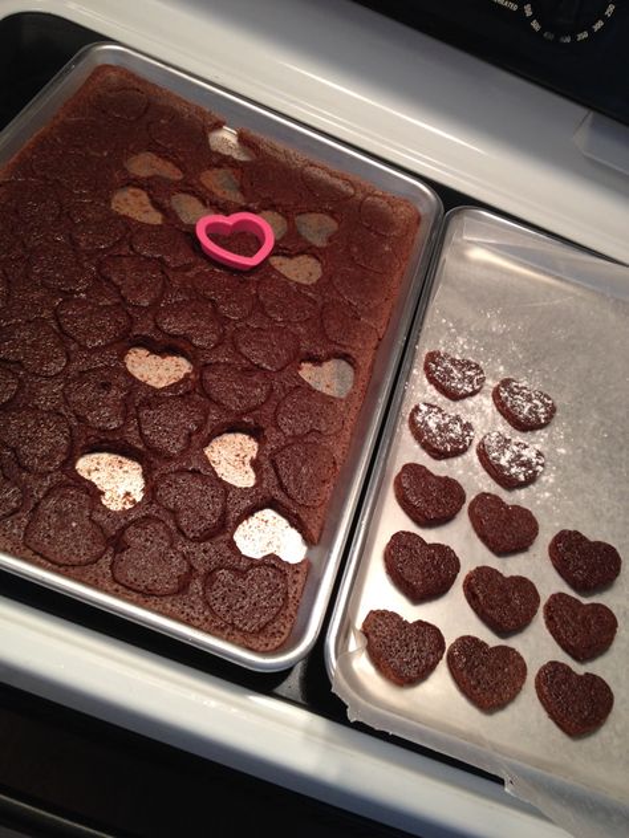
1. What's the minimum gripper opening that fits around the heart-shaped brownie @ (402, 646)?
About 55 mm
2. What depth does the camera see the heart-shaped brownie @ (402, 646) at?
About 740 mm
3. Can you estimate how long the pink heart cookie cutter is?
About 59 mm
